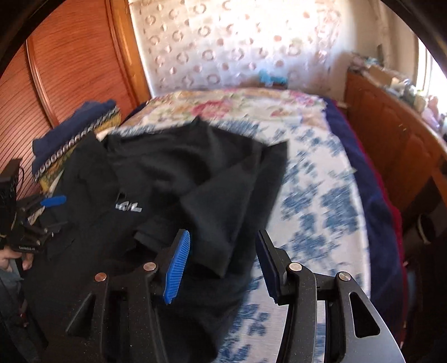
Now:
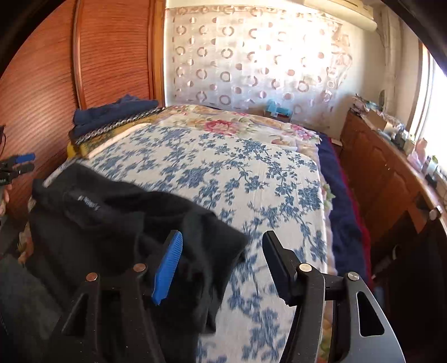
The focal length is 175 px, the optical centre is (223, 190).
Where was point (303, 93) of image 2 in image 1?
[295, 57]
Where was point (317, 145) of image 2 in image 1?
[323, 111]
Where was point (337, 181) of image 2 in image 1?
[355, 152]
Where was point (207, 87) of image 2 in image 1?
[191, 70]
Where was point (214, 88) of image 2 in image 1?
[199, 70]
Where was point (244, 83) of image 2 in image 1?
[230, 58]
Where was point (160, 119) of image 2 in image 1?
[143, 115]
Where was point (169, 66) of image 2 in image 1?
[147, 59]
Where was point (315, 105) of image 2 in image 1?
[311, 68]
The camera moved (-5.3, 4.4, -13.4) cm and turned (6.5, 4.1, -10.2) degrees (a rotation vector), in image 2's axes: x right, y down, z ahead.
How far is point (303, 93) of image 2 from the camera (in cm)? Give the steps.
Match in image 1: (295, 57)
Lens distortion: too large to triangulate
Depth ≈ 159.0 cm
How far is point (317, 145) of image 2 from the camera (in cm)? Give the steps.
Match in image 1: (323, 111)
Lens distortion: too large to triangulate
Depth ≈ 108.5 cm
